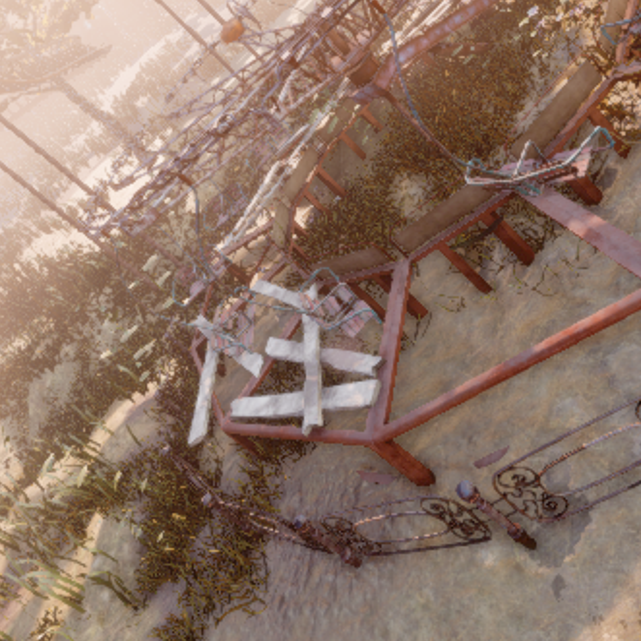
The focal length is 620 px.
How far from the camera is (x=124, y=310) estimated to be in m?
19.1

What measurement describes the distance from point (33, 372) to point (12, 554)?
22.2ft

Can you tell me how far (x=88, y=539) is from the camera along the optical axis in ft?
40.1

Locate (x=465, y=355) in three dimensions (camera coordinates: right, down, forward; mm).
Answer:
(1829, 365, 8659)

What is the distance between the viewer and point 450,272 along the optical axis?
391 inches

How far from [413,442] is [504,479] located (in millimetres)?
1658

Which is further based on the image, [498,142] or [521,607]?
[498,142]

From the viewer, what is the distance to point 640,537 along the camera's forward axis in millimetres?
5585

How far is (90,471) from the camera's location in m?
14.8

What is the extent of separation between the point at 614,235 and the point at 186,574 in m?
7.14

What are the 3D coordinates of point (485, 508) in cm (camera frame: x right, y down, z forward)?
(132, 150, 580)

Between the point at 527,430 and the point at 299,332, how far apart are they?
5.46m

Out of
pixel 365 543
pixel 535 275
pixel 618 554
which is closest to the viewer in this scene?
pixel 618 554

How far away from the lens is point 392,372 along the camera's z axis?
7379mm

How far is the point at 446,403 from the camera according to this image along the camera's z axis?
21.4 feet

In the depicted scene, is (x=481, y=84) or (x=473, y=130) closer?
(x=473, y=130)

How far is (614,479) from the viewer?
5.97 metres

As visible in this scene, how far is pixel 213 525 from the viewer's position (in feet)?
31.6

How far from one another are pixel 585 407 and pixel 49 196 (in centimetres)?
3929

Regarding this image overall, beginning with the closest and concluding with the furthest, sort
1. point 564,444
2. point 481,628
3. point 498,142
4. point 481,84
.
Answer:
1. point 481,628
2. point 564,444
3. point 498,142
4. point 481,84

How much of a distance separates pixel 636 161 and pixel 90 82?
64760 mm

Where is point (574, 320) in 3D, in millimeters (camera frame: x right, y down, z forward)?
(2719, -86, 7359)
